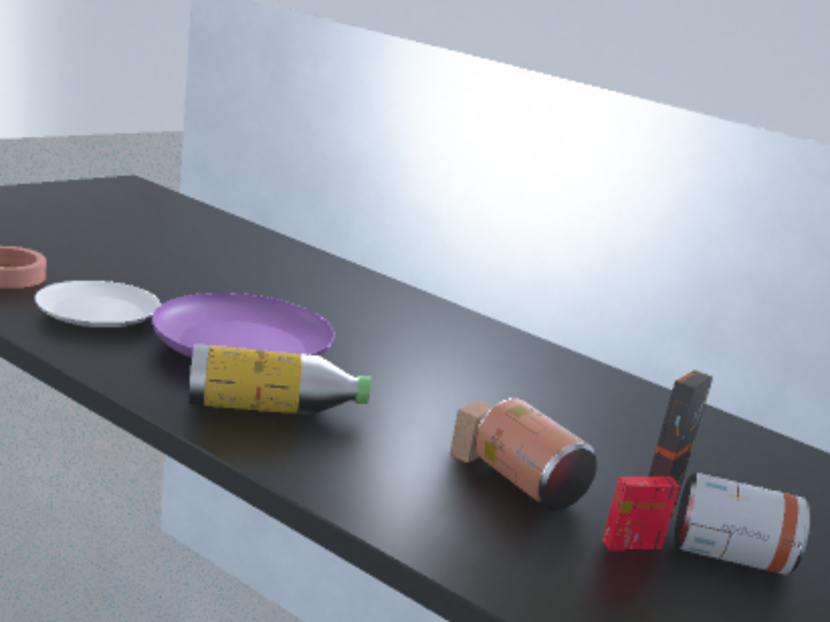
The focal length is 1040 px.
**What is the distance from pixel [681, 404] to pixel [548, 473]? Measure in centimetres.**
14 centimetres

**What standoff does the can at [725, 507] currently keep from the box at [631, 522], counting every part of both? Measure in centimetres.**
1 centimetre

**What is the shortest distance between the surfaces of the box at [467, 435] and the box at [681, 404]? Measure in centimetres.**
18 centimetres

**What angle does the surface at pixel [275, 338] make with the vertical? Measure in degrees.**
89 degrees

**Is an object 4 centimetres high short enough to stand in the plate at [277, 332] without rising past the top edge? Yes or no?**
No

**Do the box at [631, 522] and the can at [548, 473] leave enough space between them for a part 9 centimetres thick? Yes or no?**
No

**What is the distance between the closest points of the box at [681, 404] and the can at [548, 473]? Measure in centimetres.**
5 centimetres

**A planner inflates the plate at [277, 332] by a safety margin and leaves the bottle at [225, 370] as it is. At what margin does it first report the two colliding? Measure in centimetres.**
3 centimetres

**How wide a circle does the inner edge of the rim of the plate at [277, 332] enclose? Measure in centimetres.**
21 centimetres

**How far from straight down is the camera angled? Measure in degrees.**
71 degrees

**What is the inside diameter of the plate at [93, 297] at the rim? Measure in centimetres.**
14 centimetres

